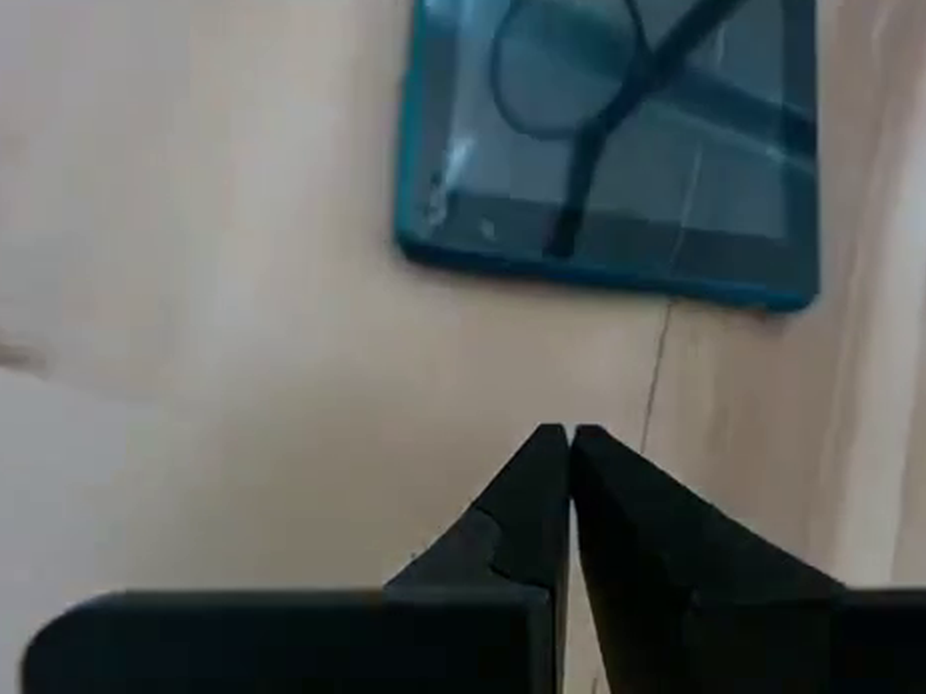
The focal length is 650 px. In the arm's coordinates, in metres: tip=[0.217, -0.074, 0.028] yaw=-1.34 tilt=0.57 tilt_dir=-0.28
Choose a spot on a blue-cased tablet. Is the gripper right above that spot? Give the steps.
Blue-cased tablet: pixel (611, 155)
Where the gripper would land: (508, 448)
Error right in the image: about 0.025 m
Error up in the image: about 0.071 m
Image right, in the arm's axes = (cos(yaw), sin(yaw)) = (cos(-1.34), sin(-1.34)) = (0.229, -0.973)
Image up, in the arm's axes = (-sin(yaw), cos(yaw)) = (0.973, 0.229)
Move = error right * image right + error up * image up = 0.025 * (0.229, -0.973) + 0.071 * (0.973, 0.229) = (0.075, -0.008) m
New position = tip + move = (0.217, -0.074) + (0.075, -0.008) = (0.292, -0.082) m
Length of the move = sqrt(0.075^2 + (-0.008)^2) = 0.075 m
Lined up (within 0.02 m)? 0.075 >= 0.02, so no
